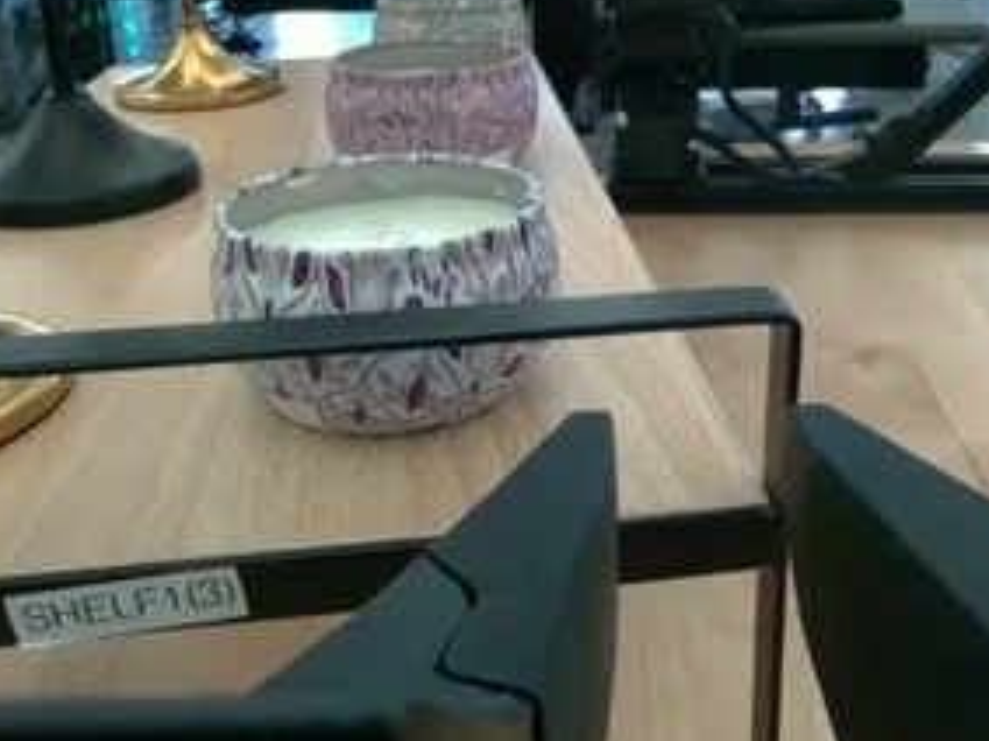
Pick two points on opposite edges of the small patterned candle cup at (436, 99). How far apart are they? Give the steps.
Real size ≈ 6.0 cm
Edges: (326, 97), (536, 102)
Size in the image = √((536 - 326)² + (102 - 97)²) = 210 px
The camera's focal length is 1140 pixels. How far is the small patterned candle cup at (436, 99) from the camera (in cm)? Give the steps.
Depth = focal length · real size / size in the image = 1140 · 6.0 / 210 = 32.6 cm
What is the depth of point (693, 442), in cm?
19.1
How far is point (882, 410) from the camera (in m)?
0.501
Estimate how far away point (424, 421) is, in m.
0.196
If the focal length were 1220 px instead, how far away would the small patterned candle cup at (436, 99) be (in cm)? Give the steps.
Depth = focal length · real size / size in the image = 1220 · 6.0 / 210 = 34.9 cm
